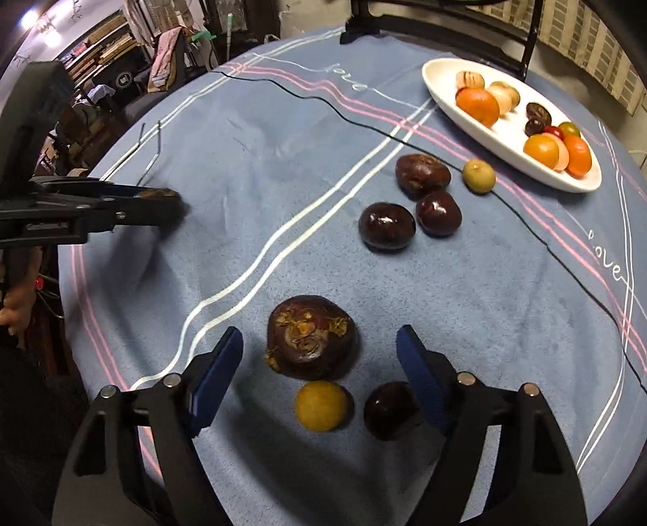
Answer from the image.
Input: Need to know how much deeper point (313, 76) is than point (438, 200).
(A) 92 cm
(B) 12 cm
(C) 46 cm
(D) 23 cm
Output: (B) 12 cm
Input: Along the viewing direction, how far away is point (345, 213)?
(A) 7 cm
(B) 5 cm
(C) 17 cm
(D) 11 cm
Output: (C) 17 cm
Input: Figure out whether point (182, 319) or point (269, 196) is nearer the camera.
(A) point (269, 196)
(B) point (182, 319)
Output: (B) point (182, 319)
Input: How far off is point (281, 438) from whoever took this picture?
(A) 6 cm
(B) 11 cm
Output: (B) 11 cm
